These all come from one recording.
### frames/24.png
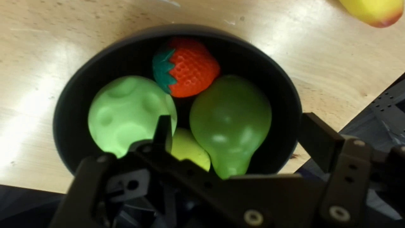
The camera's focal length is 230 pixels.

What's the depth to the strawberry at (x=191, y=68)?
It's roughly 15.1 centimetres from the lens.
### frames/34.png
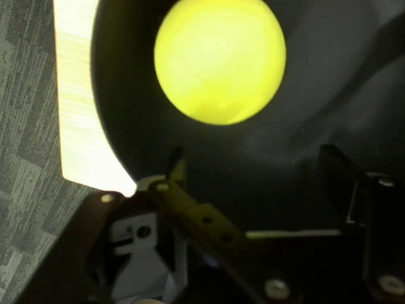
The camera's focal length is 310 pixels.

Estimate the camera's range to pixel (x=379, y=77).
Looks like 15.9 centimetres.
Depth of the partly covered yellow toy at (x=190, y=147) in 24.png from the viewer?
The camera is 18.4 centimetres from the partly covered yellow toy at (x=190, y=147) in 24.png.
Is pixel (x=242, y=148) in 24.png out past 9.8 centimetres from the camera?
yes
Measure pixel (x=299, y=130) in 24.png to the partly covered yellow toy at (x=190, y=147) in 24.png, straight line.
About 8.2 centimetres apart.
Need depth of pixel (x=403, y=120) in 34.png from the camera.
It's about 16.2 centimetres away.
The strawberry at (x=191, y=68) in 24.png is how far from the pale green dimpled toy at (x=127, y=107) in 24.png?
Estimated: 4.9 centimetres.
